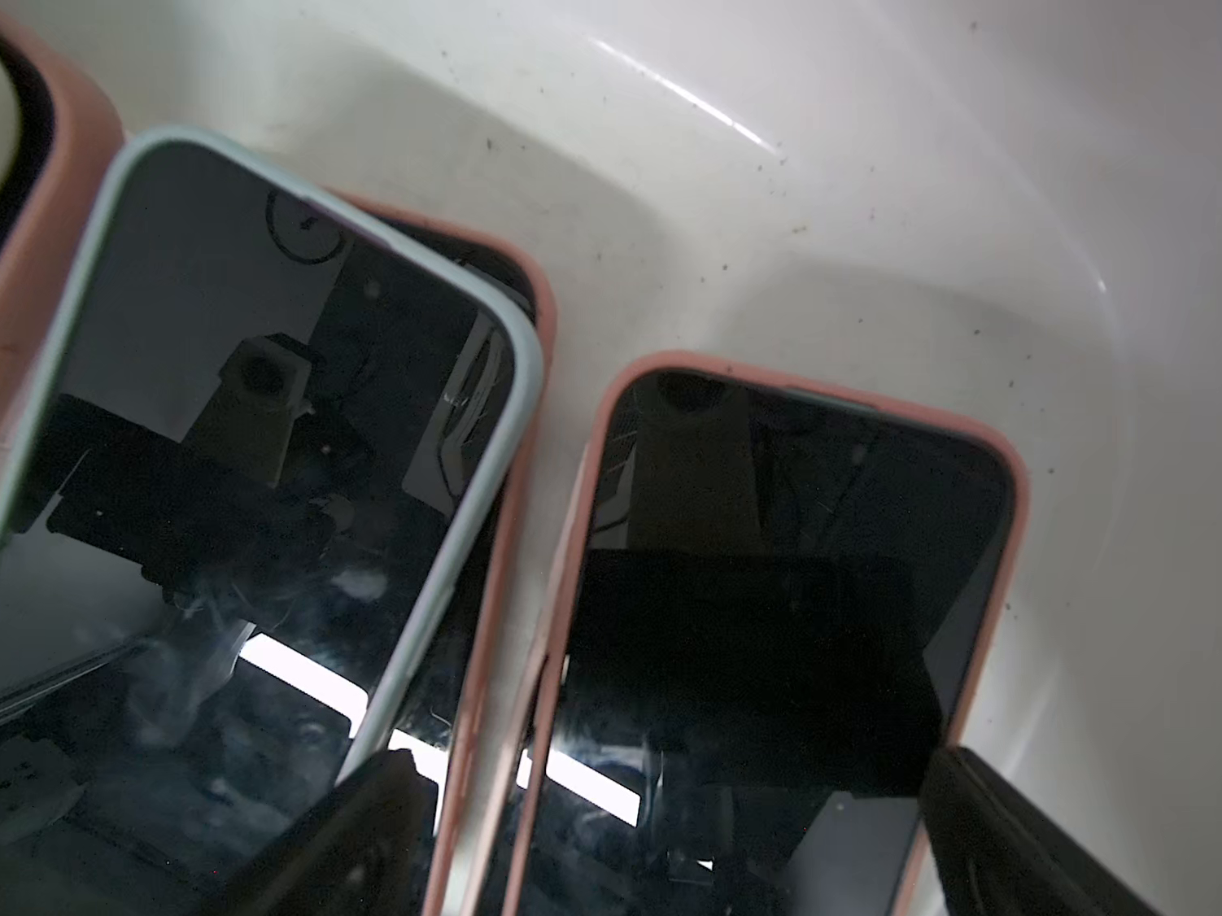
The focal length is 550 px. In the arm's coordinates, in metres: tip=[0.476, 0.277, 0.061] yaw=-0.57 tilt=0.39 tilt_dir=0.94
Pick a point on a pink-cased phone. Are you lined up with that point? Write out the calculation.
Pink-cased phone: pixel (17, 309)
Going straight down, the gripper lands at: (659, 776)
Gap right in the picture: about -0.113 m
Gap up in the picture: about 0.077 m
Picture right, in the arm's axes = (cos(yaw), sin(yaw)) = (cos(-0.57), sin(-0.57)) = (0.842, -0.540)
Picture up, in the arm's axes = (-sin(yaw), cos(yaw)) = (0.540, 0.842)
Move = gap right * picture right + gap up * picture up = -0.113 * (0.842, -0.540) + 0.077 * (0.540, 0.842) = (-0.054, 0.126) m
Goal = tip + move = (0.476, 0.277) + (-0.054, 0.126) = (0.422, 0.403) m
Distance to move = sqrt((-0.054)^2 + 0.126^2) = 0.137 m
Lined up (within 0.02 m)? 0.137 >= 0.02, so no
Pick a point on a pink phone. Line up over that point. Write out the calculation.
Pink phone: pixel (744, 848)
Going straight down, the gripper lands at: (659, 776)
Gap right in the picture: about 0.016 m
Gap up in the picture: about -0.014 m
Picture right, in the arm's axes = (cos(yaw), sin(yaw)) = (cos(-0.57), sin(-0.57)) = (0.842, -0.540)
Picture up, in the arm's axes = (-sin(yaw), cos(yaw)) = (0.540, 0.842)
Move = gap right * picture right + gap up * picture up = 0.016 * (0.842, -0.540) + (-0.014) * (0.540, 0.842) = (0.006, -0.020) m
Goal = tip + move = (0.476, 0.277) + (0.006, -0.020) = (0.482, 0.257) m
Distance to move = sqrt(0.006^2 + (-0.020)^2) = 0.021 m
Lined up to begin with (within 0.02 m)? 0.021 >= 0.02, so no
